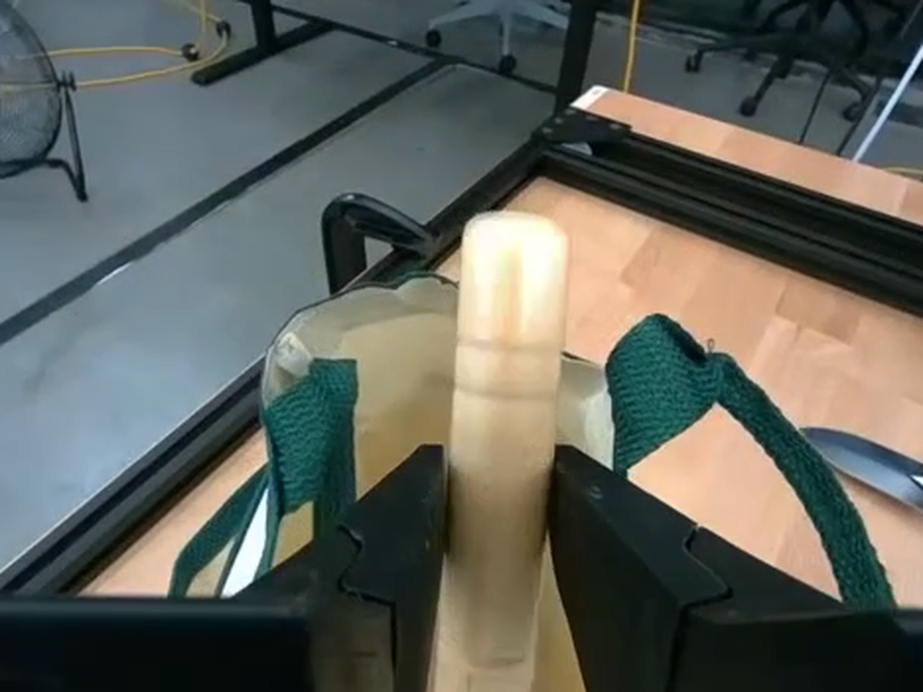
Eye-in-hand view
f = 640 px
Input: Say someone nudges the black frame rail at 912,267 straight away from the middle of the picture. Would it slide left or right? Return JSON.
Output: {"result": "right"}
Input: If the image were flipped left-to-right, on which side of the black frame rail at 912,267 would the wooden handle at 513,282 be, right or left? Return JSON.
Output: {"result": "right"}
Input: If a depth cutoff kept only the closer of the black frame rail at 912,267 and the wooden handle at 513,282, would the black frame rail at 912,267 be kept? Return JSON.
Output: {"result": "no"}
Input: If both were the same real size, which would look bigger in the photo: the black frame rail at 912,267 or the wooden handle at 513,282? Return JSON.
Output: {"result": "the wooden handle"}
